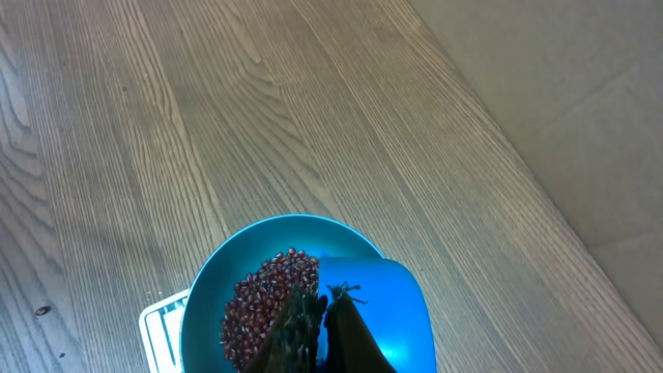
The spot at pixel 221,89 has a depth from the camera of 43.0cm.
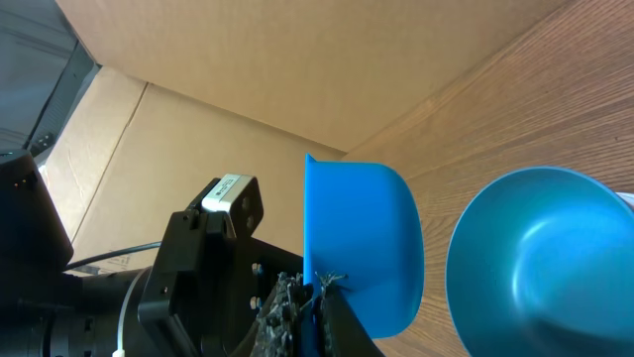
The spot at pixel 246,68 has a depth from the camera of 66.1cm.
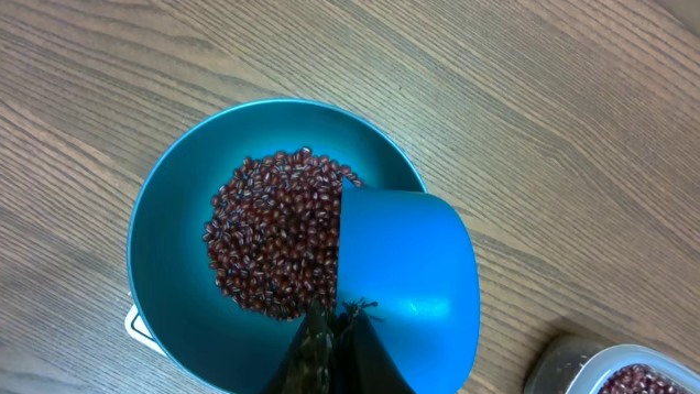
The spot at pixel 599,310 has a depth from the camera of 33.0cm.
